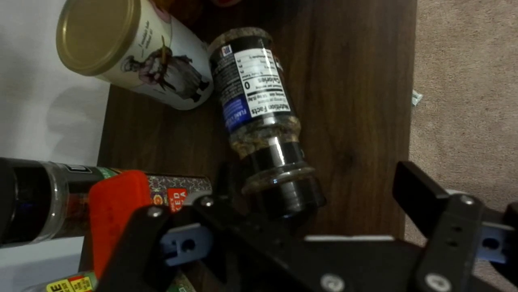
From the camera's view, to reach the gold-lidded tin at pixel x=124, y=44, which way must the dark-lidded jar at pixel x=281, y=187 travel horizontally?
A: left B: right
A

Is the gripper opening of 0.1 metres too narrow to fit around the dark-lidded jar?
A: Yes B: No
B

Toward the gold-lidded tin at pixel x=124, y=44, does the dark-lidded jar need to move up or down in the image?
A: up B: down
A

